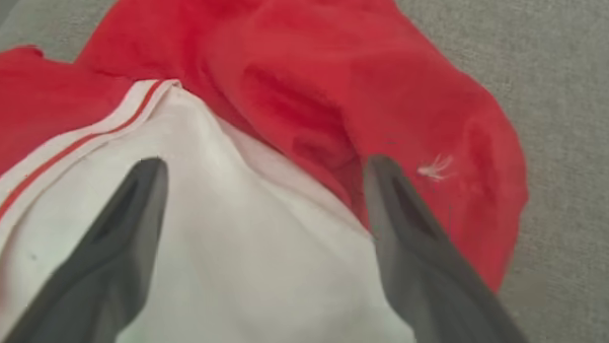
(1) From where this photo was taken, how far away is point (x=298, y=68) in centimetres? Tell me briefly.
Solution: Point (x=298, y=68) sits 15.5 cm from the camera.
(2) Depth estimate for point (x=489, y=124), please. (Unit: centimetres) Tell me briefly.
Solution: Along the camera's viewing axis, point (x=489, y=124) is 18.8 cm out.
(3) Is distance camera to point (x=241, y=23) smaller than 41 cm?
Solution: Yep
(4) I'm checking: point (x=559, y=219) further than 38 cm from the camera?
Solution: Nope
